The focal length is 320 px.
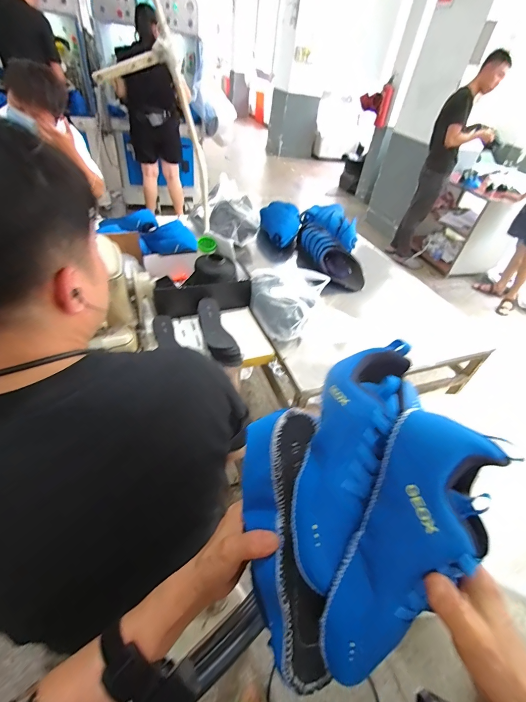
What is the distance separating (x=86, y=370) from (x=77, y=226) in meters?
0.158

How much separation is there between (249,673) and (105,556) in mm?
1011

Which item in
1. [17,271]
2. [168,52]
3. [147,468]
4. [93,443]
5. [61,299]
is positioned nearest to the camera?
[17,271]

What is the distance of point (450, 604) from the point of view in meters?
0.225

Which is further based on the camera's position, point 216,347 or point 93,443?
point 216,347

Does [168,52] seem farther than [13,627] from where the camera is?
Yes

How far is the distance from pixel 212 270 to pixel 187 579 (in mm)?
854

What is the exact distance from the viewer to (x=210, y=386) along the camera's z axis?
1.541ft

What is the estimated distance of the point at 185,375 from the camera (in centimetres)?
44.9

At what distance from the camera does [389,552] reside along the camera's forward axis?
0.792 feet

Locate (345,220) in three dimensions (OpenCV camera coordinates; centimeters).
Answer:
(42.7, -67.3, 167.1)

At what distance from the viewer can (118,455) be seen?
0.426 m

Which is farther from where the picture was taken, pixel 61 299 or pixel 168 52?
pixel 168 52

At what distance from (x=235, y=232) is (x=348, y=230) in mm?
562

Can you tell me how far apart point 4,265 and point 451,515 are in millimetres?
410

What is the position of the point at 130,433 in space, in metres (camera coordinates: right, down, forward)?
(-0.176, 0.110, 0.429)

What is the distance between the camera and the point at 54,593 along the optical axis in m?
0.389

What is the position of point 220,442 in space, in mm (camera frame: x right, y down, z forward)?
(-63, 136, 481)

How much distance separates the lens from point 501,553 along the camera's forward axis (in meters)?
1.140

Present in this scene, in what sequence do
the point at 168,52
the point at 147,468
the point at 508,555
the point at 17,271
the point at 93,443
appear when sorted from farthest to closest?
the point at 508,555
the point at 168,52
the point at 147,468
the point at 93,443
the point at 17,271

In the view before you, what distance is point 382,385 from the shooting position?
0.311 metres

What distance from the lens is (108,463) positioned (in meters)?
0.421

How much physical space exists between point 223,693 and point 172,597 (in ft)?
3.562
